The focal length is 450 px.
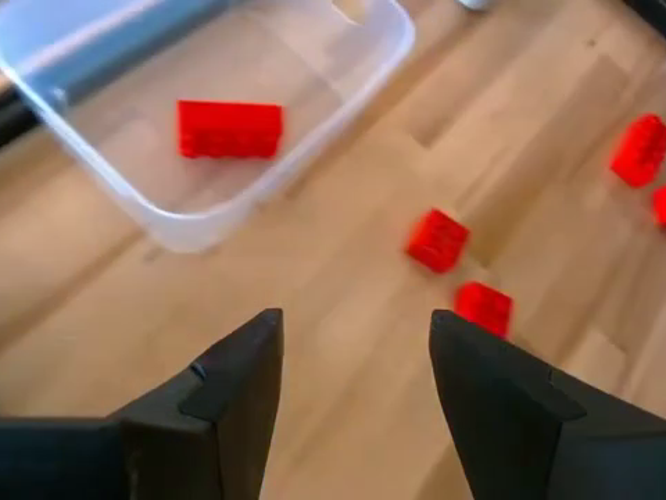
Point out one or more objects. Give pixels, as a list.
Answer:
- clear bin (292, 165)

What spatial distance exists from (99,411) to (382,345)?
17.0cm

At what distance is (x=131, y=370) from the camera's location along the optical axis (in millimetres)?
248

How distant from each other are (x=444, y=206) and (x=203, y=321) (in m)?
0.194

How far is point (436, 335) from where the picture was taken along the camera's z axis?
0.103 metres

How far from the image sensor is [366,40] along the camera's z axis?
0.370 metres

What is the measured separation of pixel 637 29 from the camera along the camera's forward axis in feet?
1.591

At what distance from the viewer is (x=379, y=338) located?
29.5cm

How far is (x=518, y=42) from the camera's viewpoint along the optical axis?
1.398 feet

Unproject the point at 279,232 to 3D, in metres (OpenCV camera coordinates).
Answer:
(-0.036, -0.011, 0.298)

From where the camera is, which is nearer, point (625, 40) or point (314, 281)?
point (314, 281)

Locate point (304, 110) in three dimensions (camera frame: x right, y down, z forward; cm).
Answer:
(-2.1, -10.3, 33.3)

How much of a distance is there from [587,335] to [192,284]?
0.953 ft

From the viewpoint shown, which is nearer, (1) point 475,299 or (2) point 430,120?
(1) point 475,299

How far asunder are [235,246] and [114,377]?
0.336 ft

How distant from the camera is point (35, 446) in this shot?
34 mm

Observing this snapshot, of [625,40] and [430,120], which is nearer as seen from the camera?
[430,120]

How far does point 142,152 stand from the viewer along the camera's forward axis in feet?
0.944
